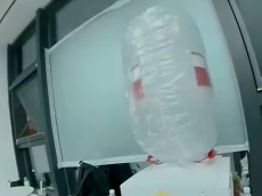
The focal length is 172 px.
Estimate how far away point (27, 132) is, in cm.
222.2
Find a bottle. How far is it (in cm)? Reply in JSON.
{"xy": [168, 86], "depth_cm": 46.5}
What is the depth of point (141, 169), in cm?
133.1
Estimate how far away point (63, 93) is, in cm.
175.9
